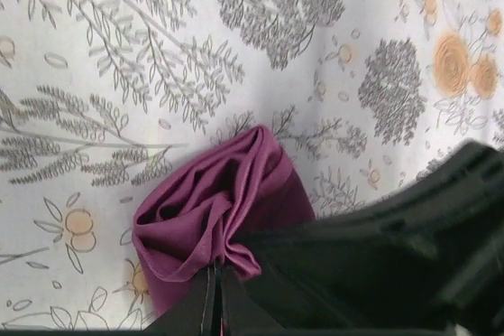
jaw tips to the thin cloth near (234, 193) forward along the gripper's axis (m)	0.033
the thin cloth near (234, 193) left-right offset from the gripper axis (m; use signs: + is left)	-0.007
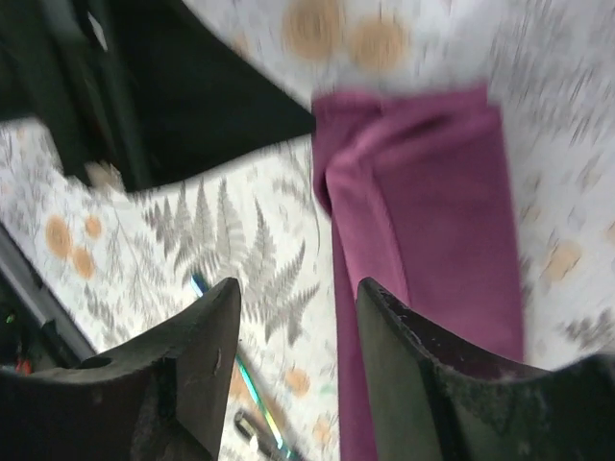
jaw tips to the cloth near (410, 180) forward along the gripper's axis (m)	0.073
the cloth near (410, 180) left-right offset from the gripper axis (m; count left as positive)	-0.056
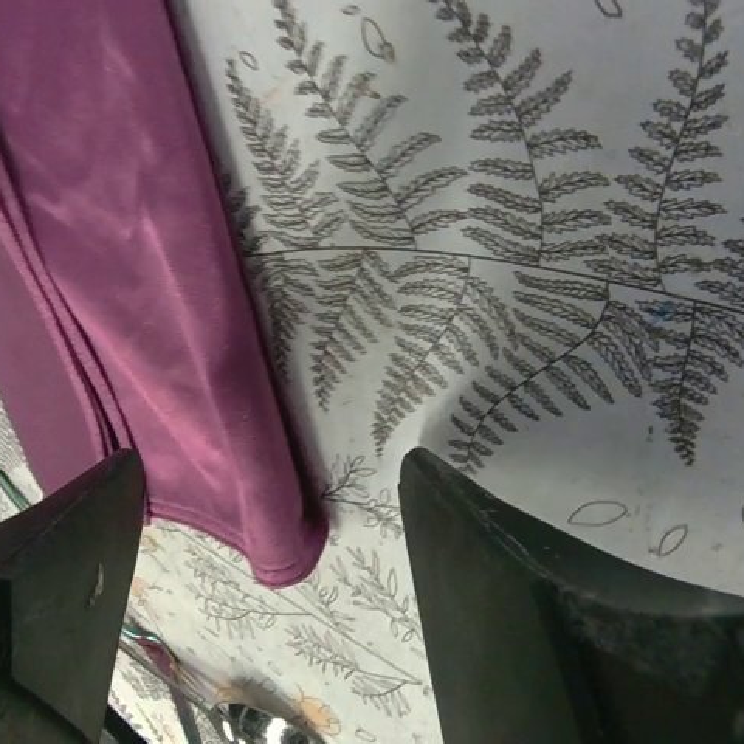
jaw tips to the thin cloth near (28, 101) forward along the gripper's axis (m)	0.102
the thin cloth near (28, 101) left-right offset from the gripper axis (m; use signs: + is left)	0.070
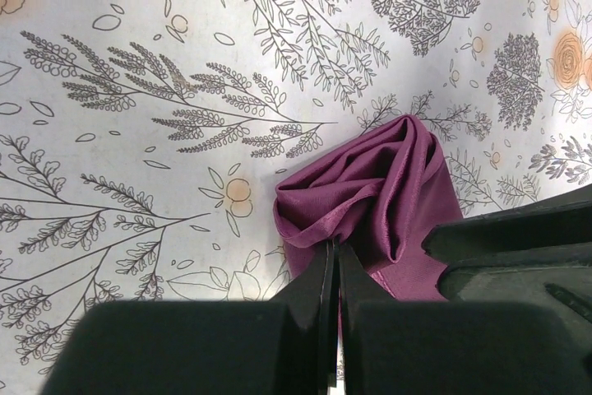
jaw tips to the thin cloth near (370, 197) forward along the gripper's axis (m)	0.018
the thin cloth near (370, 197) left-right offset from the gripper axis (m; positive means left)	-0.014
